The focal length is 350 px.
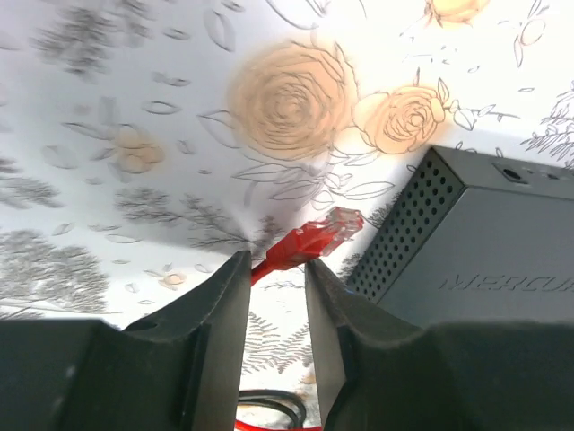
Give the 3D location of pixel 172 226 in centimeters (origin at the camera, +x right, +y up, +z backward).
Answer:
(-4.1, -0.3, -13.6)

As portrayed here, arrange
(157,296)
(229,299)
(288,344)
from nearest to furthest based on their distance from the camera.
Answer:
(229,299), (157,296), (288,344)

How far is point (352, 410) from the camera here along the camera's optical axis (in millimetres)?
63

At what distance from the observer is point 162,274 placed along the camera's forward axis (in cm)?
15.4

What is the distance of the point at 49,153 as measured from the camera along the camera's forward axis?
0.107 m

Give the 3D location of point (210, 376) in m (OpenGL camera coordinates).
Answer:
(-0.013, -0.029, -0.065)

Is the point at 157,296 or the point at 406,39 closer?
the point at 406,39

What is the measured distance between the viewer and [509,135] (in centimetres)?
13.2

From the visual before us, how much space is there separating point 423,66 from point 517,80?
0.120 feet

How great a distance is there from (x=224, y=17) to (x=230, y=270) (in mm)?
74

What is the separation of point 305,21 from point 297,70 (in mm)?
13

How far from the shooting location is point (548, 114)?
12.8 cm

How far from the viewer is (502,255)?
0.471 ft

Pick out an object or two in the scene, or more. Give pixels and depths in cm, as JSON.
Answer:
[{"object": "switch", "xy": [475, 256], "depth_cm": 14.1}, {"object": "red plug", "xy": [316, 235], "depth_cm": 12.5}]

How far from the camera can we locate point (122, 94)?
0.322ft

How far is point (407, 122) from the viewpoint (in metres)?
0.121

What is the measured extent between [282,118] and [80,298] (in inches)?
4.76

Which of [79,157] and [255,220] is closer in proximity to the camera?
[79,157]
